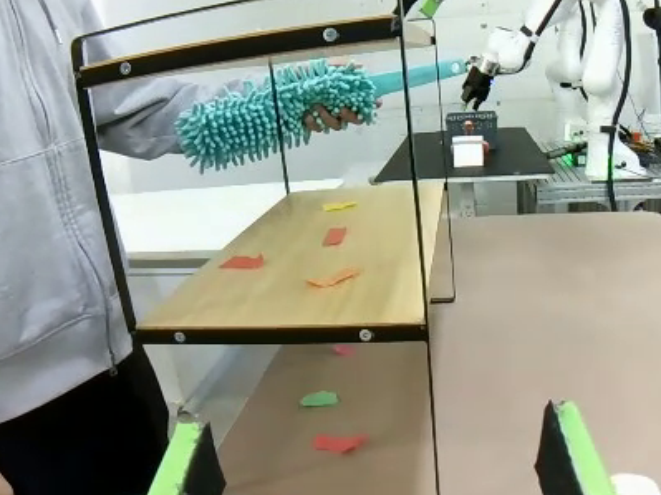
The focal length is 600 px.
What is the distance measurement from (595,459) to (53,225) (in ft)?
1.89

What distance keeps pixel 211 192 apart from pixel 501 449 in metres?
1.29

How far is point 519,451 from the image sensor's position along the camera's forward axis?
0.47 meters

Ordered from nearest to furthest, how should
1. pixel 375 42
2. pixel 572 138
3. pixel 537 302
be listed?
pixel 375 42
pixel 537 302
pixel 572 138

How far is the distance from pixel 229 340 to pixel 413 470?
19.6 centimetres

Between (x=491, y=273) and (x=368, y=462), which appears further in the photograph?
(x=491, y=273)

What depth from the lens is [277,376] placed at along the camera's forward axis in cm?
63.9

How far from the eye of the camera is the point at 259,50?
12.33 inches

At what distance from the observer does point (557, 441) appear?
0.400 ft

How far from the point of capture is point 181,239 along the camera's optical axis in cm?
122.2

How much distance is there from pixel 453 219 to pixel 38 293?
78.1 centimetres

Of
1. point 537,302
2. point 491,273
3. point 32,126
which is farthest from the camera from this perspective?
point 491,273

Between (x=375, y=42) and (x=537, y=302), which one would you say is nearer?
(x=375, y=42)

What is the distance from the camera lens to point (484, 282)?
821 mm

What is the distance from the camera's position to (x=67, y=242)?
23.39 inches

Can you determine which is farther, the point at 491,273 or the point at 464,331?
the point at 491,273

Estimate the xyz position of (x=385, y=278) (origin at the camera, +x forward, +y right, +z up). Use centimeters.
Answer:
(43.2, 3.9, -2.3)

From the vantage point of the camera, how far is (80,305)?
1.978 ft

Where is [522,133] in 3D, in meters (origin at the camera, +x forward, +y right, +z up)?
(2.448, 0.819, 0.487)

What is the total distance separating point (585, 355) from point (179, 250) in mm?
799

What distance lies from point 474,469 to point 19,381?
0.45 m

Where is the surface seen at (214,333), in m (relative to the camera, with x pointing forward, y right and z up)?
(0.387, -0.076, -0.056)

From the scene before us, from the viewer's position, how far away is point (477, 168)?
1.89 m
